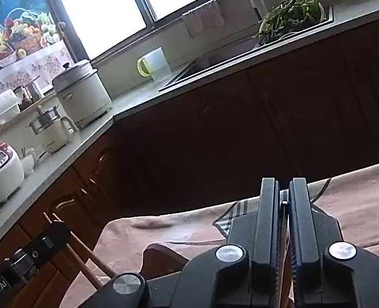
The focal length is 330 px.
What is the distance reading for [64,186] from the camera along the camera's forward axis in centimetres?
126.8

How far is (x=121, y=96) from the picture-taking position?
79.80 inches

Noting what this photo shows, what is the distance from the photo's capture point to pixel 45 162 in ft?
4.778

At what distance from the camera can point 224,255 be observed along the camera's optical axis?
0.084 meters

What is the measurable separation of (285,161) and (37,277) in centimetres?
109.6

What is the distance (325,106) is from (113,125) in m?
0.965

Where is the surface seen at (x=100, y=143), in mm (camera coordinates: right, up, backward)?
(-408, 38, -1483)

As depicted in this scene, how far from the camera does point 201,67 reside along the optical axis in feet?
5.215

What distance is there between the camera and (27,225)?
1088mm

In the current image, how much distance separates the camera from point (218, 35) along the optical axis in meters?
1.697

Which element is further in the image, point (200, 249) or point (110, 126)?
point (110, 126)

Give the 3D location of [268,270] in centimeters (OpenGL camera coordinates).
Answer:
(1.9, -3.1, -8.1)

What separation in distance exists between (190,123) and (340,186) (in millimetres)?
1037

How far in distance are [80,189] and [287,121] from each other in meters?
0.888

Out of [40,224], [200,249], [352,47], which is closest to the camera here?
[200,249]

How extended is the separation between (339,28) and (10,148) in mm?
1374

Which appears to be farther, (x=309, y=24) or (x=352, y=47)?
(x=309, y=24)

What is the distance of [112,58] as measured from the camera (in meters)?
2.105

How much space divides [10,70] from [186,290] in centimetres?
217.7

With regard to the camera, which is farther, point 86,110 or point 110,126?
point 86,110

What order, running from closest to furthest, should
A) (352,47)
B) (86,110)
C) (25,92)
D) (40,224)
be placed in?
(352,47) → (40,224) → (86,110) → (25,92)

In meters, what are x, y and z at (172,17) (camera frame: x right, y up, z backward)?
(-0.134, 0.828, -1.934)

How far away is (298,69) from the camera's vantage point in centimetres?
111.5
